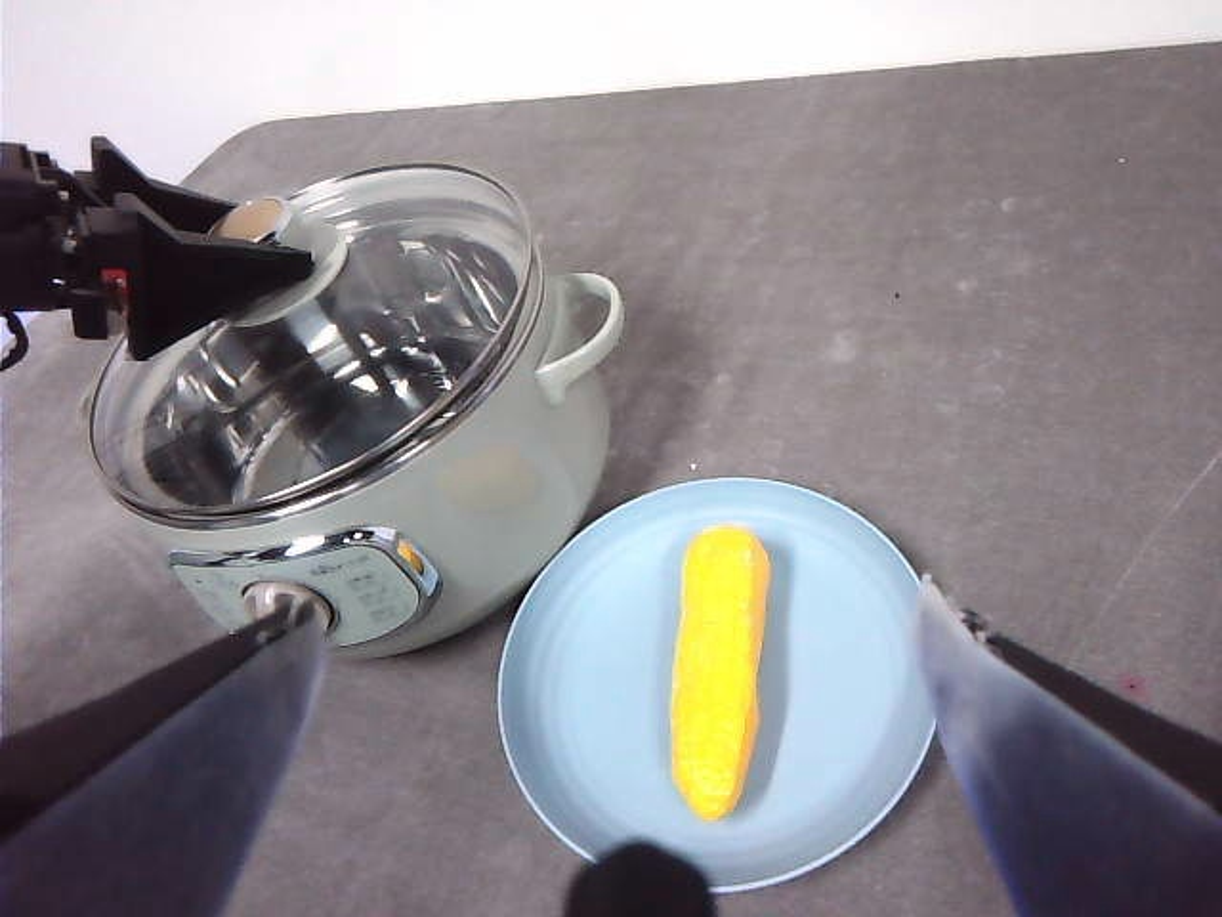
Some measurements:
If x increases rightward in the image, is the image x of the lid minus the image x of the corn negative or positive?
negative
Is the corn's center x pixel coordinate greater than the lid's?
yes
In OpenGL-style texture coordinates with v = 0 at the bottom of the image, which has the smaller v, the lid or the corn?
the corn
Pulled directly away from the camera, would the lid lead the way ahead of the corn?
yes
